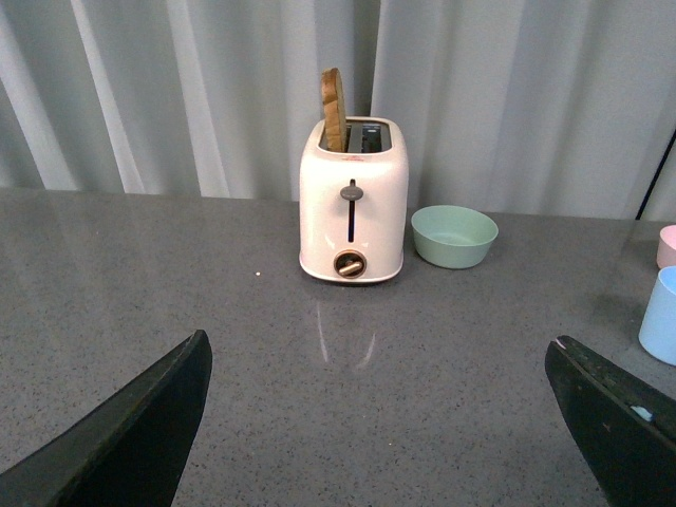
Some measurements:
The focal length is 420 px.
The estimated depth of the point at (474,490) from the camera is 0.317 metres.
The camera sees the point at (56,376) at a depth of 0.412 metres.
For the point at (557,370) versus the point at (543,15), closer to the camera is the point at (557,370).
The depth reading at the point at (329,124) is 0.506 metres.
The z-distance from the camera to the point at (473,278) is 0.564 metres.
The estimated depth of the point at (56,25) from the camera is 0.645 metres.
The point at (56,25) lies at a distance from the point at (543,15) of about 0.723 metres.
